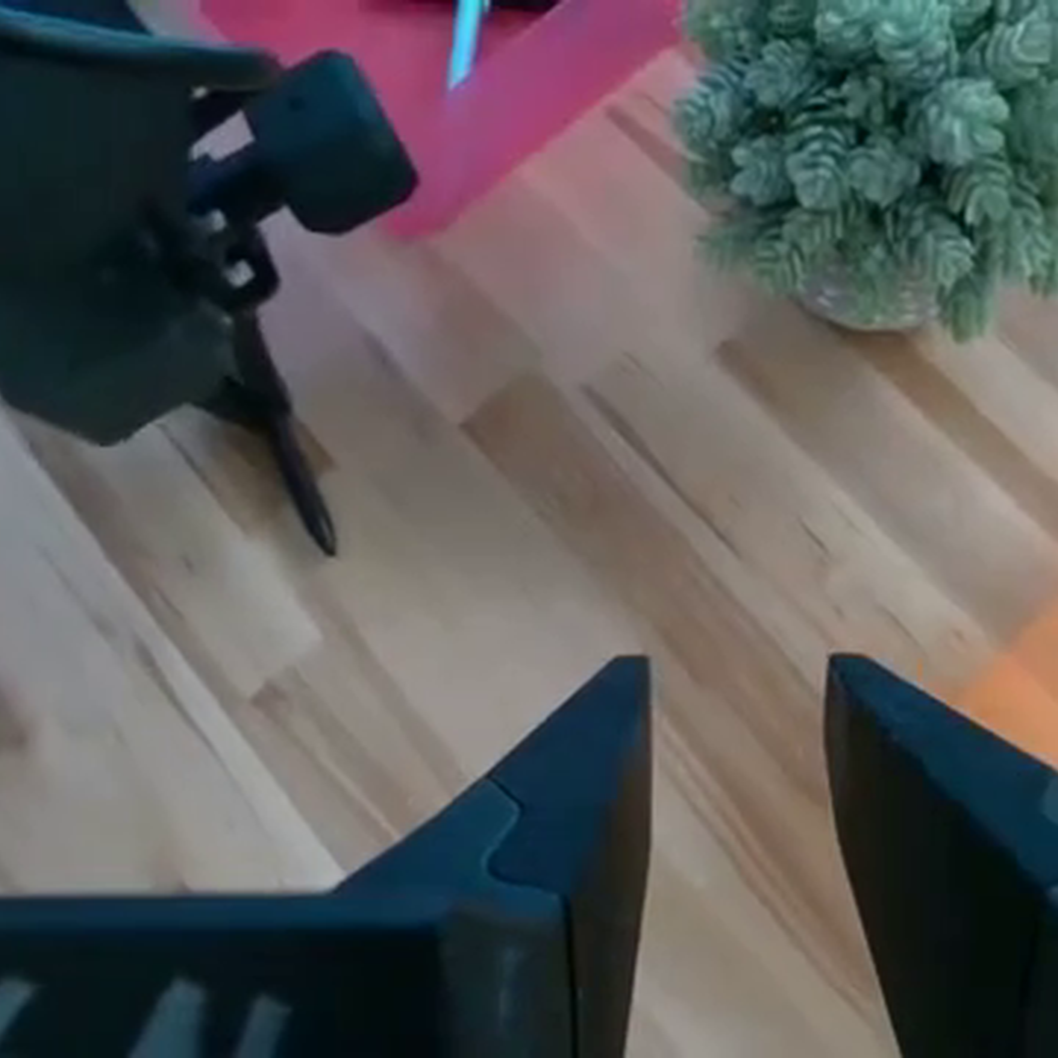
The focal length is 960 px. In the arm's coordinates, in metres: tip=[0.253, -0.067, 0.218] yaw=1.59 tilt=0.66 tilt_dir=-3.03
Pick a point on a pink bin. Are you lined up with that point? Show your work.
Pink bin: pixel (559, 57)
Where the gripper would land if lowered straight down: (741, 778)
Gap right in the picture ~ -0.066 m
Gap up in the picture ~ 0.276 m
Picture right, in the arm's axes = (cos(yaw), sin(yaw)) = (cos(1.59), sin(1.59)) = (-0.019, 1.000)
Picture up, in the arm's axes = (-sin(yaw), cos(yaw)) = (-1.000, -0.019)
Move = gap right * picture right + gap up * picture up = -0.066 * (-0.019, 1.000) + 0.276 * (-1.000, -0.019) = (-0.275, -0.071) m
Goal = tip + move = (0.253, -0.067) + (-0.275, -0.071) = (-0.022, -0.138) m
Length of the move = sqrt((-0.275)**2 + (-0.071)**2) = 0.284 m
Lined up (within 0.02 m)? 0.284 >= 0.02, so no
